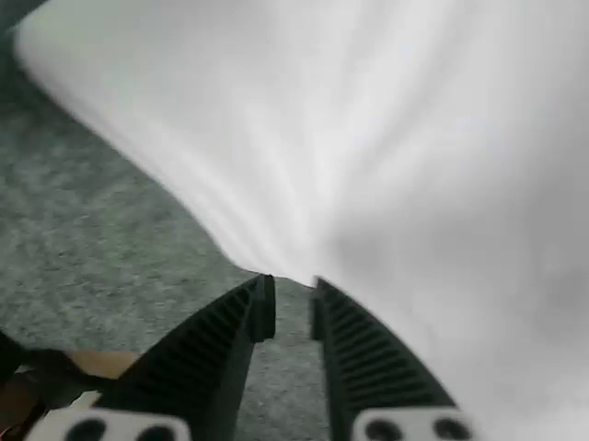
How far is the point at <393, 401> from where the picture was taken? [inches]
Close to 3.3 in.
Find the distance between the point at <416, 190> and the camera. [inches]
Close to 6.4 in.
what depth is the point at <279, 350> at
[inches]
About 8.5 in from the camera.
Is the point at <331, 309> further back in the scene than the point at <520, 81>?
No.
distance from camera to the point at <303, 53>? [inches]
It's roughly 5.4 in from the lens.
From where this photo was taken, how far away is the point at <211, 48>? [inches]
About 5.5 in.
